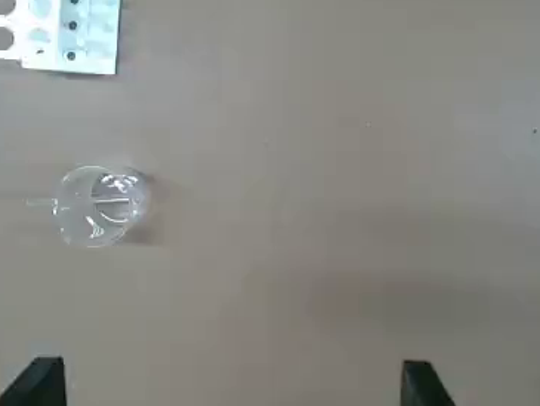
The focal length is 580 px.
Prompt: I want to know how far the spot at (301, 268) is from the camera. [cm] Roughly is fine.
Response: 65

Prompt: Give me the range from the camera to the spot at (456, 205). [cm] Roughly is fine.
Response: 64

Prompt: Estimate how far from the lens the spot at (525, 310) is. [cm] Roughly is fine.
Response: 66

